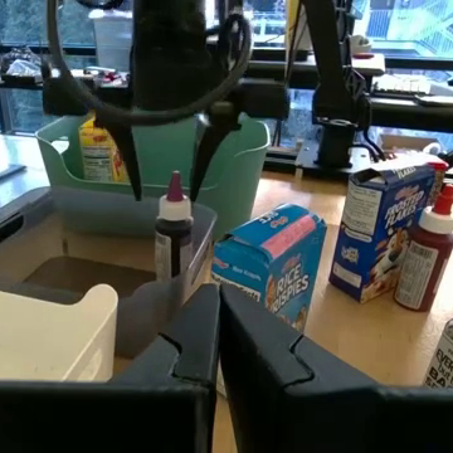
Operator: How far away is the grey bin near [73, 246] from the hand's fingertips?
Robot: 37 cm
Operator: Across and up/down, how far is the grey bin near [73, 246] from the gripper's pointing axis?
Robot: left: 13 cm / down: 12 cm
